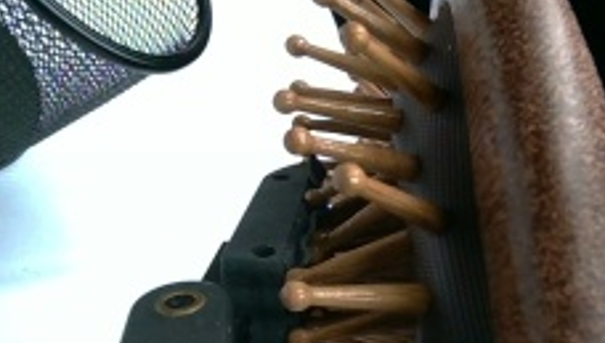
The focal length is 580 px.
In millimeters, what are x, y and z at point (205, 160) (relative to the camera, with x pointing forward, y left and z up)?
(348, 54, 5)

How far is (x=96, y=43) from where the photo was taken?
0.167 meters

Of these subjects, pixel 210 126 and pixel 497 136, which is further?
pixel 210 126

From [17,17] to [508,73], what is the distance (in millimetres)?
140

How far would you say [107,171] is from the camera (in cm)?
28.6

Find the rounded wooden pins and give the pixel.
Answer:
(362, 293)

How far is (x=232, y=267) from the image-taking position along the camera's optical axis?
0.287 ft

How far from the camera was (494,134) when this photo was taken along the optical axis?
0.204 feet

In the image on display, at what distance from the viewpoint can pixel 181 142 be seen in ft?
1.107

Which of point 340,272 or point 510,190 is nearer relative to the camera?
point 510,190

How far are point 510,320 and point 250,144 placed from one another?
1.118 feet

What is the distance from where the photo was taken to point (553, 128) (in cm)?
5.8

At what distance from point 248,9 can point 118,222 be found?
239 mm

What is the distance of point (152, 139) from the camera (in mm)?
318

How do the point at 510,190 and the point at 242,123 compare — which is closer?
the point at 510,190

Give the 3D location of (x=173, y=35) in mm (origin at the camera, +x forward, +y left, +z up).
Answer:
(212, 43, 46)

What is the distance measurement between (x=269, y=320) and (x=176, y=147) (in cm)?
25.4

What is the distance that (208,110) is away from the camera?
14.51 inches
